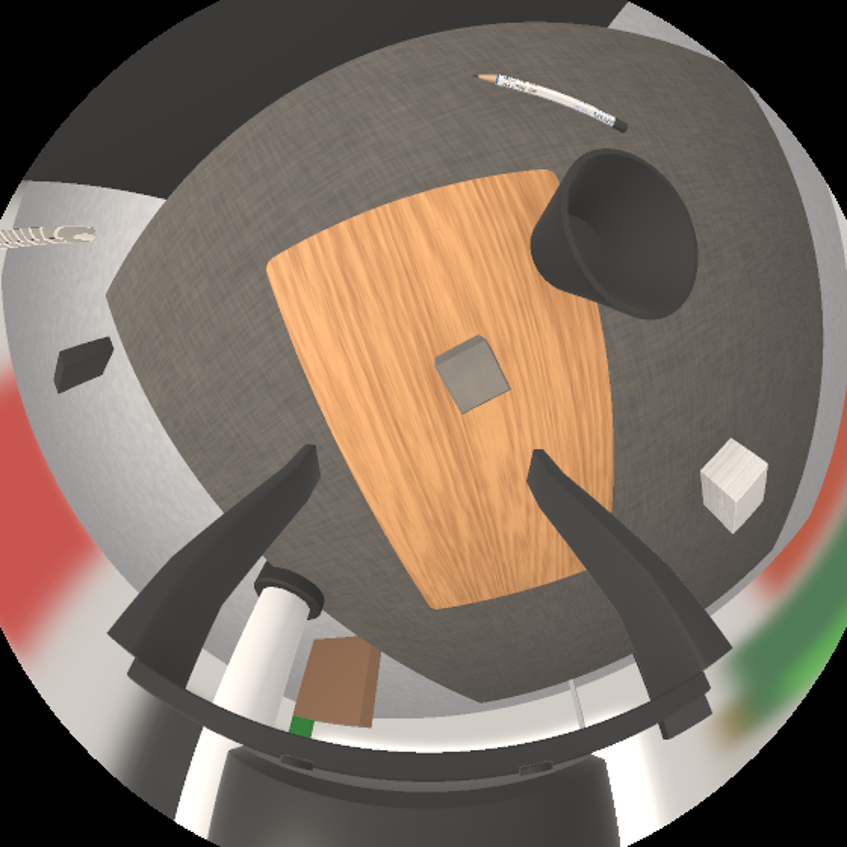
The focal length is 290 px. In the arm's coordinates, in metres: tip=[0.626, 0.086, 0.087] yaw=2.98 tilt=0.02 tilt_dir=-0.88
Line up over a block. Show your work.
Block: pixel (471, 374)
Spot straight below the gripper: (427, 408)
Offset right in the image ≈ 0.024 m
Offset up in the image ≈ 0.032 m
Image right, in the arm's axes = (cos(yaw), sin(yaw)) = (cos(2.98), sin(2.98)) = (-0.987, 0.161)
Image up, in the arm's axes = (-sin(yaw), cos(yaw)) = (-0.161, -0.987)
Move = offset right × image right + offset up × image up = 0.024 × (-0.987, 0.161) + 0.032 × (-0.161, -0.987) = (-0.029, -0.028) m
New position = tip + move = (0.626, 0.086) + (-0.029, -0.028) = (0.597, 0.058) m
Length of the move = √((-0.029)² + (-0.028)²) = 0.040 m
Lined up before the move (within 0.02 m)? 0.040 ≥ 0.02, so no
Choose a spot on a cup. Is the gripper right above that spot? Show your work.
Cup: pixel (617, 236)
Spot straight below the gripper: (427, 408)
Offset right in the image ≈ 0.119 m
Offset up in the image ≈ 0.130 m
Image right, in the arm's axes = (cos(yaw), sin(yaw)) = (cos(2.98), sin(2.98)) = (-0.987, 0.161)
Image up, in the arm's axes = (-sin(yaw), cos(yaw)) = (-0.161, -0.987)
Move = offset right × image right + offset up × image up = 0.119 × (-0.987, 0.161) + 0.130 × (-0.161, -0.987) = (-0.138, -0.109) m
New position = tip + move = (0.626, 0.086) + (-0.138, -0.109) = (0.488, -0.023) m
Length of the move = √((-0.138)² + (-0.109)²) = 0.176 m
Lined up (within 0.02 m)? 0.176 ≥ 0.02, so no
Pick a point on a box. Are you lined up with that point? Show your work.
Box: pixel (734, 484)
Spot straight below the gripper: (427, 408)
Offset right in the image ≈ 0.315 m
Offset up in the image ≈ -0.050 m
Image right, in the arm's axes = (cos(yaw), sin(yaw)) = (cos(2.98), sin(2.98)) = (-0.987, 0.161)
Image up, in the arm's axes = (-sin(yaw), cos(yaw)) = (-0.161, -0.987)
Move = offset right × image right + offset up × image up = 0.315 × (-0.987, 0.161) + (-0.050) × (-0.161, -0.987) = (-0.303, 0.100) m
New position = tip + move = (0.626, 0.086) + (-0.303, 0.100) = (0.323, 0.186) m
Length of the move = √((-0.303)² + 0.100²) = 0.319 m
Lined up (within 0.02 m)? 0.319 ≥ 0.02, so no
